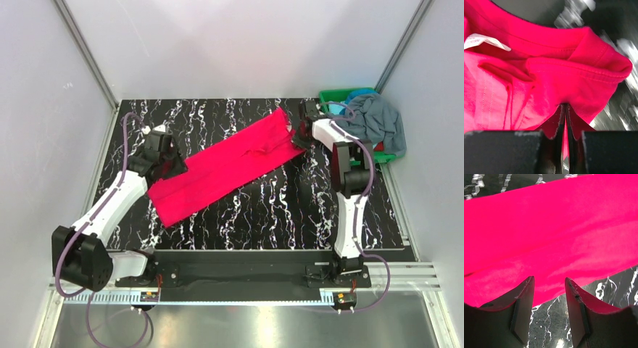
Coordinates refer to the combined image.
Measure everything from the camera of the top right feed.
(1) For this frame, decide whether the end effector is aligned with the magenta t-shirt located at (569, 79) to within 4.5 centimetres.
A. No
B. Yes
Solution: B
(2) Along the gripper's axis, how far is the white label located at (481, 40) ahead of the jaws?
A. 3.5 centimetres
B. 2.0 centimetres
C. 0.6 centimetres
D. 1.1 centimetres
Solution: A
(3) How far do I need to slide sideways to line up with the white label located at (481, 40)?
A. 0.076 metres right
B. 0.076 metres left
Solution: B
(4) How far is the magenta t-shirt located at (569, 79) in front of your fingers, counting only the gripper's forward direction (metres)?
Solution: 0.009 metres
